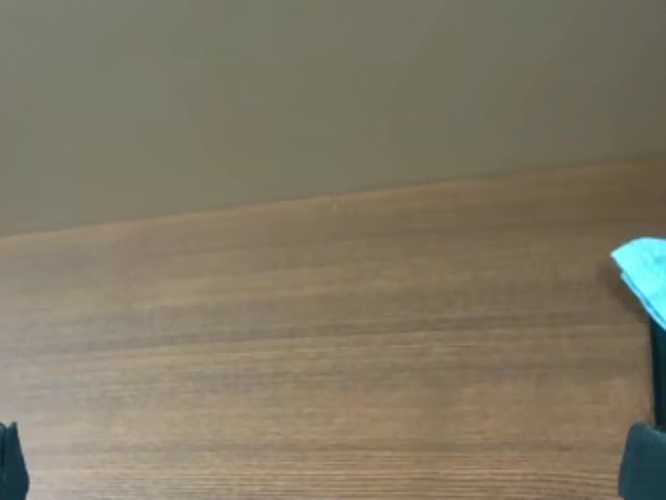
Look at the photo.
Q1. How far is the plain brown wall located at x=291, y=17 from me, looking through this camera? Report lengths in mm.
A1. The plain brown wall located at x=291, y=17 has a depth from the camera of 555 millimeters.

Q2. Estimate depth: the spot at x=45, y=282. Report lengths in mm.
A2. Relative to the camera, the spot at x=45, y=282 sits at a depth of 606 millimeters.

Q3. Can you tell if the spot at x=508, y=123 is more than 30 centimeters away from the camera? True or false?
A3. True

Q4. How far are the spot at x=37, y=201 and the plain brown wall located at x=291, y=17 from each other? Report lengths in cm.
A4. Measured in 3D, the distance from the spot at x=37, y=201 to the plain brown wall located at x=291, y=17 is 35.8 centimeters.

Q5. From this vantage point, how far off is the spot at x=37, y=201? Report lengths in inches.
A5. From where the picture was taken, the spot at x=37, y=201 is about 27.8 inches away.

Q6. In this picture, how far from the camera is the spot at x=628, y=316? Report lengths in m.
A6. Relative to the camera, the spot at x=628, y=316 sits at a depth of 0.398 meters.

